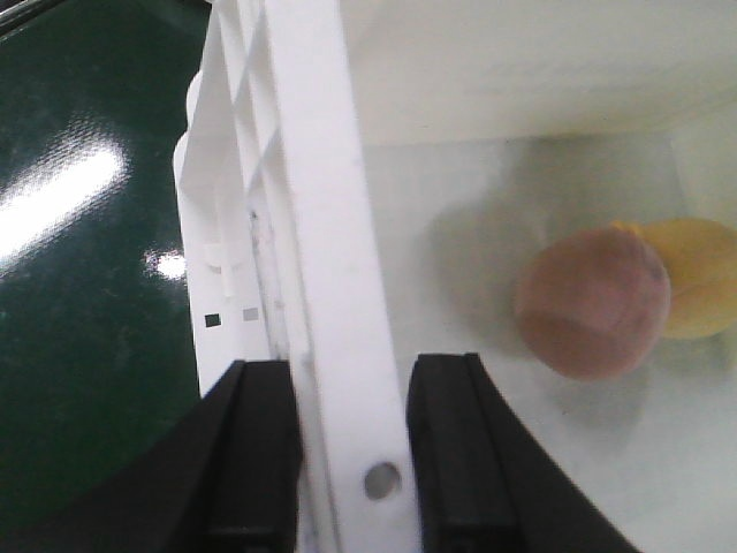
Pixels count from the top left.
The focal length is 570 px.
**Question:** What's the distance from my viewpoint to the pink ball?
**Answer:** 11.2 inches

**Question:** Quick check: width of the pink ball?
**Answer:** 3.2 inches

